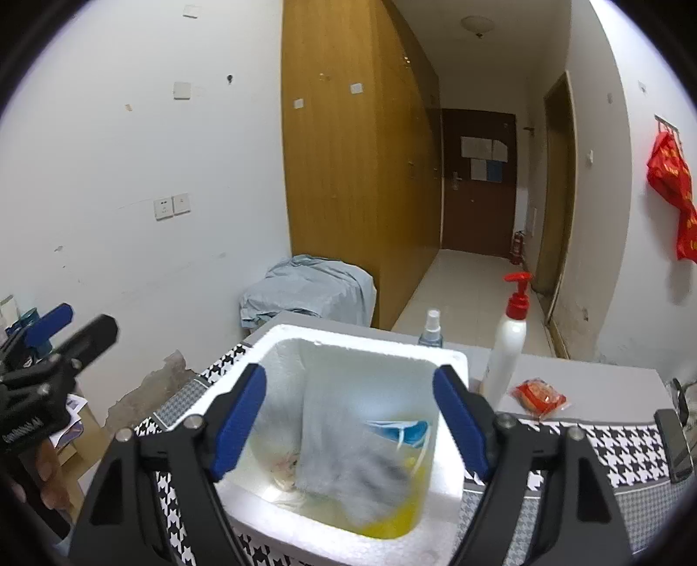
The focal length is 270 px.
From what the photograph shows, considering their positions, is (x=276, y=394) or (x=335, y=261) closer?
(x=276, y=394)

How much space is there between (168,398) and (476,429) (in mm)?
1295

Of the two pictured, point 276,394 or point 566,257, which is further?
point 566,257

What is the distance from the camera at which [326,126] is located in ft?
4.036

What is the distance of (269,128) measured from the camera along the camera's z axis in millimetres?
1249

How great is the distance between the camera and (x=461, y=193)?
3.257 metres

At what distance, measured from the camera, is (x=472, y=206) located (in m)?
3.259

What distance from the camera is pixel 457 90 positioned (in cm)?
261.2

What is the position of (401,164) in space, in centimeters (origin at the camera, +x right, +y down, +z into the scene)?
(33.9, -85.4, 156.3)

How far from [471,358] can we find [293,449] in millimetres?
337

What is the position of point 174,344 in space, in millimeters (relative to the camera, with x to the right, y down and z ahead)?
(-783, 217, 1002)

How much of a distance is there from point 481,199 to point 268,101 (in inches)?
118.83

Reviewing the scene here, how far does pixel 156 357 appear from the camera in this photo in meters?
0.913

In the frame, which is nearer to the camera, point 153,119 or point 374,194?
point 153,119

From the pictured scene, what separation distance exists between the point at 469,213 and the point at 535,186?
3.606 ft

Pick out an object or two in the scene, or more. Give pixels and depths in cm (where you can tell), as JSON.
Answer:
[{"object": "foam box", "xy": [453, 361]}, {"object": "pump bottle", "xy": [505, 348], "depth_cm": 26.7}, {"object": "houndstooth table", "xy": [610, 453]}]

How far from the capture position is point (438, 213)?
3219mm

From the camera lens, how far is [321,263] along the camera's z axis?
5.044 ft
